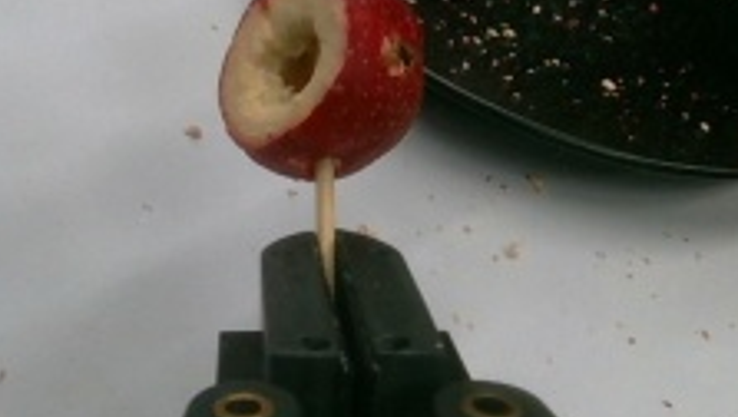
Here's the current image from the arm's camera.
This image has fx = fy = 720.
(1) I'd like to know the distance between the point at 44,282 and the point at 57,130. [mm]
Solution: About 48 mm.
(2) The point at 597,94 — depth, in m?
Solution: About 0.233 m.
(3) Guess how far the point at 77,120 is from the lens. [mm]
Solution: About 184 mm.
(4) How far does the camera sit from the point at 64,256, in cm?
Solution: About 15.6 cm.
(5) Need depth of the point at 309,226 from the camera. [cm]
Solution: About 18.2 cm.
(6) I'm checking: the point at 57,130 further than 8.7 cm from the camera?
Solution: Yes.
